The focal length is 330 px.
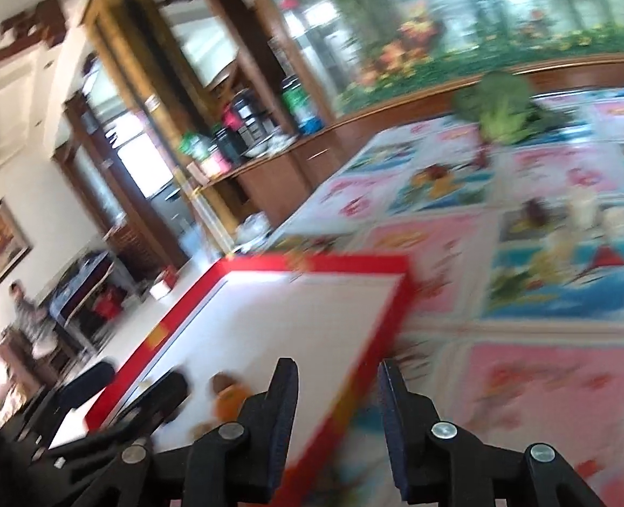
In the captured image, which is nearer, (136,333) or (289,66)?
(289,66)

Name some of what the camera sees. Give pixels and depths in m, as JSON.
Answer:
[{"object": "flowered counter", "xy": [584, 375], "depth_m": 0.119}]

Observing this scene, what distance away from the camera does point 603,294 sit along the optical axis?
0.481 ft

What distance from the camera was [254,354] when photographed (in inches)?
10.57

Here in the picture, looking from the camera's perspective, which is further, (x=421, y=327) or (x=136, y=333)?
(x=136, y=333)

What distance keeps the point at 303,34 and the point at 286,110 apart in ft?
1.31

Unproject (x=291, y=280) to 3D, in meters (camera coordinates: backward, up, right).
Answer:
(-0.338, -0.028, -0.021)

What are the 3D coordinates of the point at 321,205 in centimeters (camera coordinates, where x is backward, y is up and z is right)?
(-48.8, 7.1, 1.3)

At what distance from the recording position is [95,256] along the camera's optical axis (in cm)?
341.5

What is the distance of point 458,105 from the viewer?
40.6cm

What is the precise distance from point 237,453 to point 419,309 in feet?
0.62

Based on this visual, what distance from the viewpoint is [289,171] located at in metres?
1.57

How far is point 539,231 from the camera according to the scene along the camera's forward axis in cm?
22.3

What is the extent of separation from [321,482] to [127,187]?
383.2 cm

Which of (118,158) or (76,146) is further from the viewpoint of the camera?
(76,146)

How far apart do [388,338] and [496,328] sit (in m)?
0.07

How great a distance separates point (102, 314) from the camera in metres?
3.52

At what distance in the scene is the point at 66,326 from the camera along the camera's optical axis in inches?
108.59
